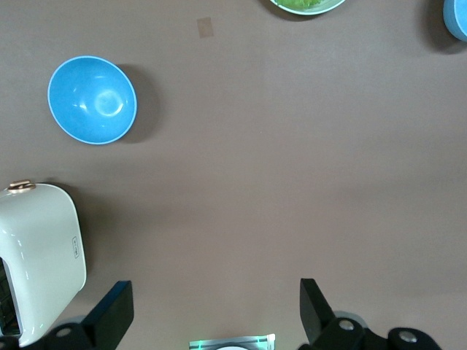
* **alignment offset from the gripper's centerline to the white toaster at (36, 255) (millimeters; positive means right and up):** [-291, -77]
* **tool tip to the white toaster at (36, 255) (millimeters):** 393
